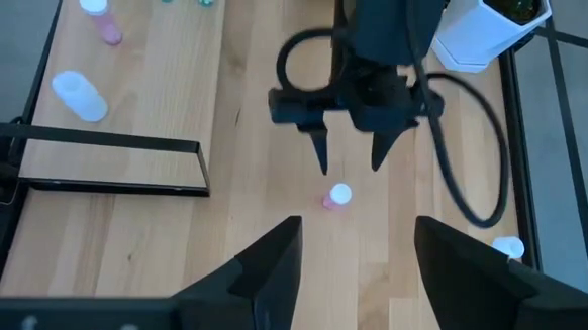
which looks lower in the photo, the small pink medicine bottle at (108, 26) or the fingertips The fingertips.
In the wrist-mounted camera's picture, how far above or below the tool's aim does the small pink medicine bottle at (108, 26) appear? 9.1 cm up.
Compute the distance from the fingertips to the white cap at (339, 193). About 31.8 cm.
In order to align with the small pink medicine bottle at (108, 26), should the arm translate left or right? Left.
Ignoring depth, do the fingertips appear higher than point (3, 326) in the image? Yes.
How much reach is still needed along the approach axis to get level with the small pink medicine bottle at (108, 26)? About 33.0 cm.
